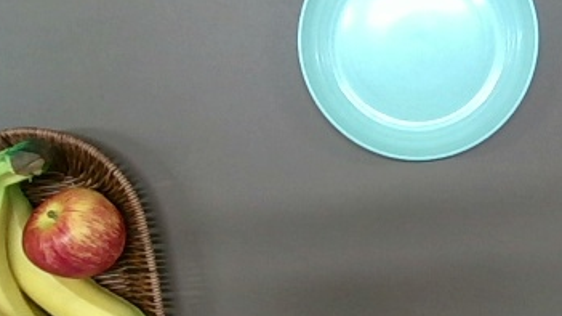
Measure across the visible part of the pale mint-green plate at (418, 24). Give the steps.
Physical size ≈ 19.7 cm
Edges: (298, 39), (537, 39)
Size in the image = 537 - 298 = 239 px
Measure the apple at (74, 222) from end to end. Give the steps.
Physical size ≈ 7.2 cm
Edges: (74, 188), (74, 276)
Size in the image = 276 - 188 = 88 px
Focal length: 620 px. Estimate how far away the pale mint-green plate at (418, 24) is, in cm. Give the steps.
Distance from the camera = focal length × physical size / size in the image = 620 × 19.7 / 239 = 51.1 cm
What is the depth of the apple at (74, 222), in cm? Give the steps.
Distance from the camera = focal length × physical size / size in the image = 620 × 7.2 / 88 = 50.7 cm
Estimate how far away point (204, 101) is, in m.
0.551
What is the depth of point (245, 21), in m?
0.541
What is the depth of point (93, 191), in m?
0.524
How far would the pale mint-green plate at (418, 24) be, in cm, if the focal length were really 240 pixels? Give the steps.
Distance from the camera = focal length × physical size / size in the image = 240 × 19.7 / 239 = 19.8 cm
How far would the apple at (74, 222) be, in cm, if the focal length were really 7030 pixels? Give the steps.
Distance from the camera = focal length × physical size / size in the image = 7030 × 7.2 / 88 = 575.2 cm
